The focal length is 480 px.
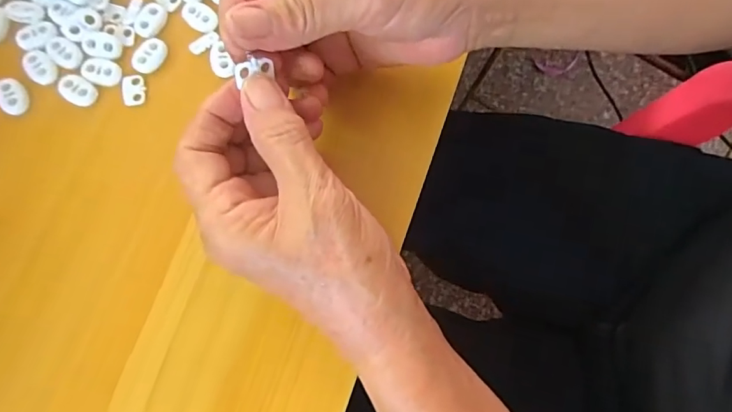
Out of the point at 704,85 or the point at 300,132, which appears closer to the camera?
the point at 300,132

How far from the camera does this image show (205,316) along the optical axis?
257mm

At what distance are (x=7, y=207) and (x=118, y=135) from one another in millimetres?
67

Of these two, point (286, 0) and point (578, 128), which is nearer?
point (286, 0)

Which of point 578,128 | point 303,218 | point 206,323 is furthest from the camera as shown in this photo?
point 578,128

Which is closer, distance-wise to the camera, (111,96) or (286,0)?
(286,0)

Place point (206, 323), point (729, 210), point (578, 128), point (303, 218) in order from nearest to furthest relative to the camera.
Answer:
point (303, 218) → point (206, 323) → point (729, 210) → point (578, 128)

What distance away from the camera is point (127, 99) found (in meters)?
0.275

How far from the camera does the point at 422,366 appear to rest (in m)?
0.200

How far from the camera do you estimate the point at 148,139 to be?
27.5cm

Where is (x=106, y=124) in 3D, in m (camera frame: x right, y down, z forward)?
(-0.148, -0.047, 0.272)

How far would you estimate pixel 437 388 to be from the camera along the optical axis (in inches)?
7.98

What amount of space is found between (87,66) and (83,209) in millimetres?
84

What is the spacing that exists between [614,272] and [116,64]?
0.386 meters

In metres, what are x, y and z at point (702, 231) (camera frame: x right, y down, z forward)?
(0.253, 0.019, 0.358)

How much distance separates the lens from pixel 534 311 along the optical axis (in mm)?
395

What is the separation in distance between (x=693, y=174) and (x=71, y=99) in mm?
450

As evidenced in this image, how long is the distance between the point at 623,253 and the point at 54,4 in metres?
0.434

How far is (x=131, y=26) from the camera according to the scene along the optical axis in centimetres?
28.3

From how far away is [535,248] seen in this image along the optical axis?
408mm

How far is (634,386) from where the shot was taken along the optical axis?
33.8cm

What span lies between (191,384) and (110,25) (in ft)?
0.694

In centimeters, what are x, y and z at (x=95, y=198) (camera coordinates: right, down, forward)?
(-15.0, -0.4, 26.4)
